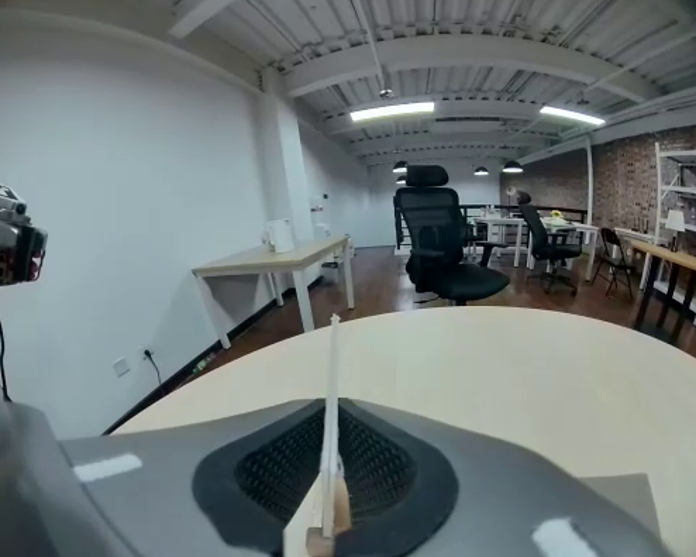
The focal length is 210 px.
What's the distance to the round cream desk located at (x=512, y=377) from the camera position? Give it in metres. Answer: Its depth is about 0.225 m.
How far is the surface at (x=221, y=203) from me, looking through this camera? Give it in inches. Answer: Roughly 65.7 in.
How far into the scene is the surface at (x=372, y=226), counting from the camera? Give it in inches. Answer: The camera is 250.5 in from the surface at (x=372, y=226).
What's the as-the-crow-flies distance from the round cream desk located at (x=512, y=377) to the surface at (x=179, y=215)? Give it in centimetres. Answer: I'd say 187.7 cm.
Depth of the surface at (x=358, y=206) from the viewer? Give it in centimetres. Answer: Estimated at 593.3 cm.
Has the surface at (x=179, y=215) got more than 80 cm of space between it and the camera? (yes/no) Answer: yes
